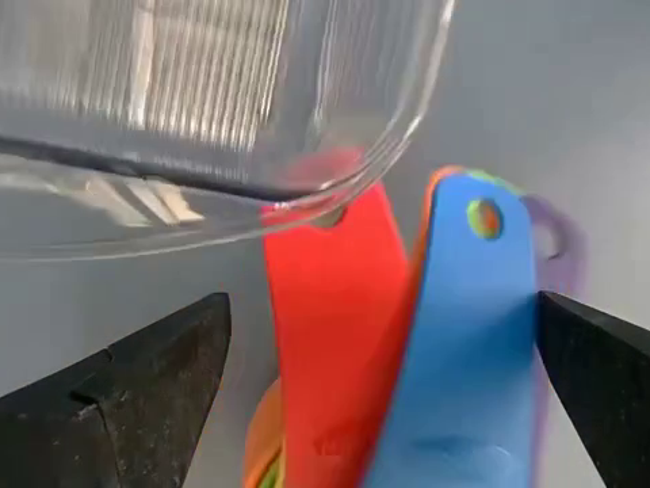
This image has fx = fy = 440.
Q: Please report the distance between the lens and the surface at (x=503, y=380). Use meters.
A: 0.097 meters.
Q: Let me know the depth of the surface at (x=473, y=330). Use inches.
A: 3.9 inches.
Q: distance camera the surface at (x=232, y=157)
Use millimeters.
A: 157 millimeters.
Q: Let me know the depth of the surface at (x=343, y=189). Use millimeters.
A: 164 millimeters.
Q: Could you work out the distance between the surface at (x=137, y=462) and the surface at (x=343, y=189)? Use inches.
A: 4.5 inches.
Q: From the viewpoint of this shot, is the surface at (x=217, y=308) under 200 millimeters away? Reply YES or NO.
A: YES.
